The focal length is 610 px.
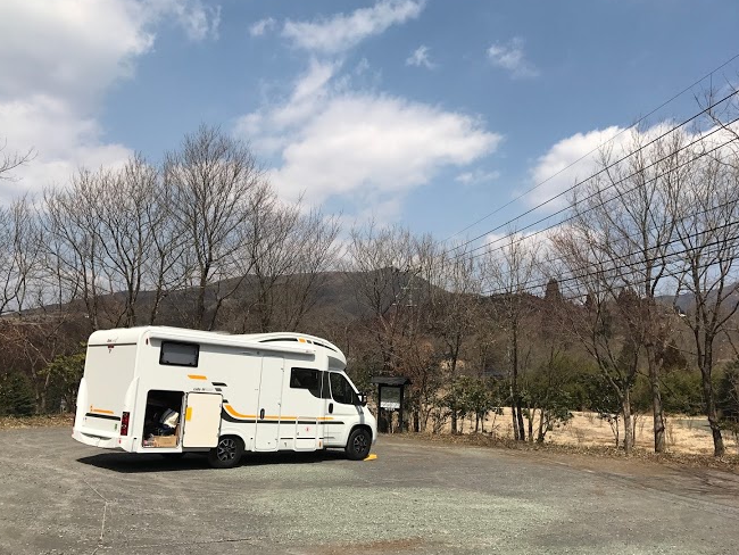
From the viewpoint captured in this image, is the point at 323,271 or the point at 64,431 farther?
the point at 323,271

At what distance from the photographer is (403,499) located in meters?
9.85

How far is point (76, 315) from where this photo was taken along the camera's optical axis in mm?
27256

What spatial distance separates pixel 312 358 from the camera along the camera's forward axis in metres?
14.3

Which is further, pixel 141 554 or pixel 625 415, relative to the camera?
pixel 625 415

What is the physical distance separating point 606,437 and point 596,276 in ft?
37.8

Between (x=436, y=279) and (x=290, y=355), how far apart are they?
52.2 ft

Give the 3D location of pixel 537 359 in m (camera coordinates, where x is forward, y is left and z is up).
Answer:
(24.61, -6.68, -3.29)

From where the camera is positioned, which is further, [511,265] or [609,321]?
[511,265]

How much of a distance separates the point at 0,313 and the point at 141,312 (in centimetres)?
558

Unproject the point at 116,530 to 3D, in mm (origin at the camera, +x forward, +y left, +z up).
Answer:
(7175, 2960, -2961)

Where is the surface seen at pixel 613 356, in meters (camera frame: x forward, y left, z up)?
(20.21, -7.98, -2.59)

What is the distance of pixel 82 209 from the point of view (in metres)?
25.7

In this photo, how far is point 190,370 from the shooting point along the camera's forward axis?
1224 centimetres

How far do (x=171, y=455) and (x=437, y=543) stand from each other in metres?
8.79

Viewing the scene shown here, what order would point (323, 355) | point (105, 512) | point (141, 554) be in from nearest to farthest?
point (141, 554)
point (105, 512)
point (323, 355)

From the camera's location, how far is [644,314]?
60.3 ft

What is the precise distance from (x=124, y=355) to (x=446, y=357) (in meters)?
16.0

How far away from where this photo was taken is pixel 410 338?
2543 cm

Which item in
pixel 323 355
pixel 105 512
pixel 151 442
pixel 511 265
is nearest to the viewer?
pixel 105 512

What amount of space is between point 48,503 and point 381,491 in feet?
16.8

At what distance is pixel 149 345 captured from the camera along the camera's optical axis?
11.7 m

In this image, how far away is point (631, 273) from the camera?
737 inches
